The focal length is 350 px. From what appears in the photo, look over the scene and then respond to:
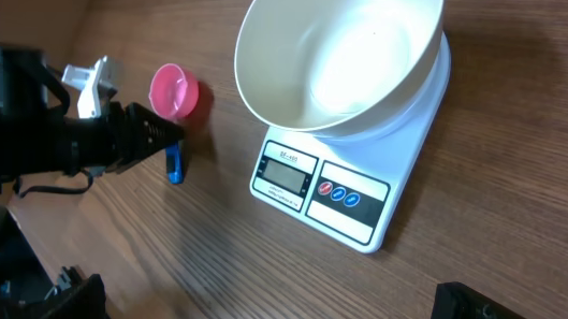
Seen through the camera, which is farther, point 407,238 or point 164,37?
point 164,37

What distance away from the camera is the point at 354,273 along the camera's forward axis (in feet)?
0.995

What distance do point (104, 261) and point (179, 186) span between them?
0.632ft

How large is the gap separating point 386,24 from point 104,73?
0.309m

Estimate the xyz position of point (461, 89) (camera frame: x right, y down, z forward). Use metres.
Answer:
(0.146, -0.058, 0.292)

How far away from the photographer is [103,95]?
39.5 cm

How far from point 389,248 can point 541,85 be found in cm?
16.7

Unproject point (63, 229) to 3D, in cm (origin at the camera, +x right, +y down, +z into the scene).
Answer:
(-40.7, 12.9, 62.5)

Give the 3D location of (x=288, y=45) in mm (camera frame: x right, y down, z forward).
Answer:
(4, -107, 332)

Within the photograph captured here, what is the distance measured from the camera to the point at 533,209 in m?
0.245

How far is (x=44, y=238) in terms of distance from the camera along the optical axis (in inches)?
26.06

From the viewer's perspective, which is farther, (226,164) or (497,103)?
(226,164)

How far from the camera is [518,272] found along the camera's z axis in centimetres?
24.0

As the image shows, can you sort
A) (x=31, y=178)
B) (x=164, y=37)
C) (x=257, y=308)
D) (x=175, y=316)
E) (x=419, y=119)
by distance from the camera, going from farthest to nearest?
(x=31, y=178), (x=164, y=37), (x=175, y=316), (x=257, y=308), (x=419, y=119)

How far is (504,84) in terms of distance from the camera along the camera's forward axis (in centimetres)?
27.5

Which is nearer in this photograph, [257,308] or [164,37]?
[257,308]

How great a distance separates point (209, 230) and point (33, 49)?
0.253m

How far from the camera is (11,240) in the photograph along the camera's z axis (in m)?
1.874

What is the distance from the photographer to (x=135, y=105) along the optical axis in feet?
1.278

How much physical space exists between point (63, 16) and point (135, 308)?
0.701m

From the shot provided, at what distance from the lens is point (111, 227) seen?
536 mm

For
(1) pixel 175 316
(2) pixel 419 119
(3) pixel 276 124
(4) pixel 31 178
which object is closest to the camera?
(3) pixel 276 124

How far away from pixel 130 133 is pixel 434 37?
31.1 centimetres
